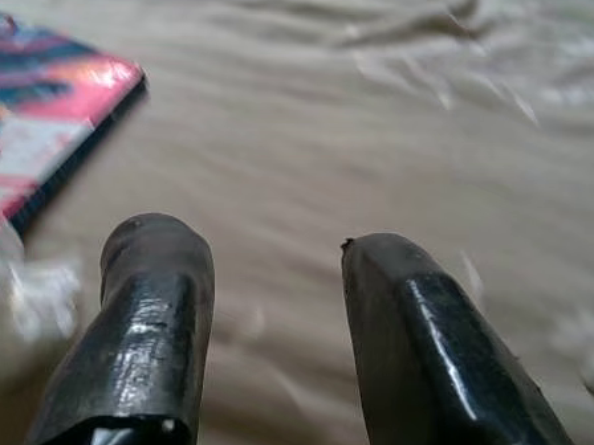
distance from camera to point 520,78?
I'd say 378 mm.

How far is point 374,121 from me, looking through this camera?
Estimated at 323 mm.

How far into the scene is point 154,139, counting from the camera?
Point 154,139 sits about 281 mm away.

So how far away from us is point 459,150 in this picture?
Point 459,150 sits about 320 mm away.

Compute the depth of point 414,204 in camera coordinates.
Close to 287 mm.

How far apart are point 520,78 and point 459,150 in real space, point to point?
~98 mm

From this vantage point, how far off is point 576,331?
254 mm.

